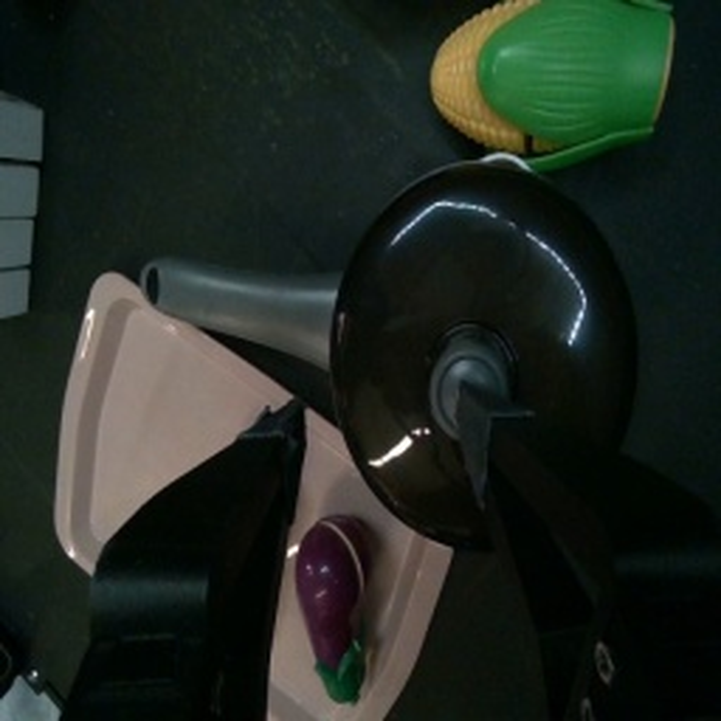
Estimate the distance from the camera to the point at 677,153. 6.7 inches
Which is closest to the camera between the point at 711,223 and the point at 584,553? the point at 584,553
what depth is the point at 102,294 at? 9.6 inches
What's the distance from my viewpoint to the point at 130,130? 9.3 inches
